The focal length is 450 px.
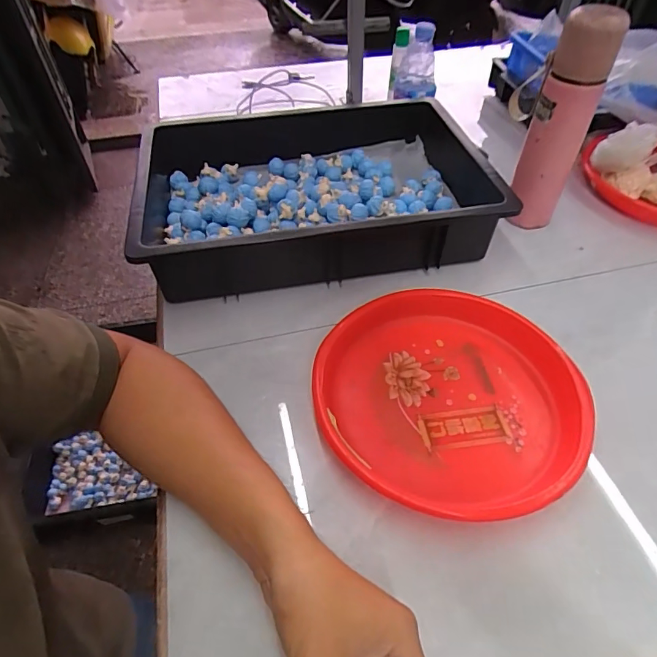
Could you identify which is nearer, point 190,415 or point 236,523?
point 236,523

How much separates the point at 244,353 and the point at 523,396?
29.5 cm

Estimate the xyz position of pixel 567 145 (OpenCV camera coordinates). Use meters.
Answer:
(0.290, -0.222, 0.551)

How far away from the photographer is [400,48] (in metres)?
0.831

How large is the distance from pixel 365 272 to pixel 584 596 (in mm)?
385

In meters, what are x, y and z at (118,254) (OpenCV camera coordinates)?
(-0.795, -0.282, 1.718)

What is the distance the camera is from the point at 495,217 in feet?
1.747

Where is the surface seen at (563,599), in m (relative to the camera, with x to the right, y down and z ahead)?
(0.179, 0.206, 0.345)

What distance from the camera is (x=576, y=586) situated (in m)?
0.350

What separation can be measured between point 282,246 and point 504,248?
1.016 feet

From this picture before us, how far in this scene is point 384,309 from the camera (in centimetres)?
51.2

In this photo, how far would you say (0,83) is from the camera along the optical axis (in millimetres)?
1565

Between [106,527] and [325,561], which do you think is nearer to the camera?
[325,561]

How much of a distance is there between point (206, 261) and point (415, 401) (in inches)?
10.64

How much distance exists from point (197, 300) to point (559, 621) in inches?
18.52

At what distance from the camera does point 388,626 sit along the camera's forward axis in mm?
276

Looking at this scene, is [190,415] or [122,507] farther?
[122,507]

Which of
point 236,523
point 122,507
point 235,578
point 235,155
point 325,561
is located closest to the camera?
point 325,561

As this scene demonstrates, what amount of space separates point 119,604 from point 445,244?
534mm

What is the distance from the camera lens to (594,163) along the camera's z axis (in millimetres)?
673

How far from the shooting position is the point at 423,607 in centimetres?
34.6

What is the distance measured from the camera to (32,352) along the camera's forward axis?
0.321 m

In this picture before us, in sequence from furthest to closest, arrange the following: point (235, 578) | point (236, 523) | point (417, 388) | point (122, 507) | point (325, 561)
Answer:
point (122, 507) > point (417, 388) > point (235, 578) > point (236, 523) > point (325, 561)
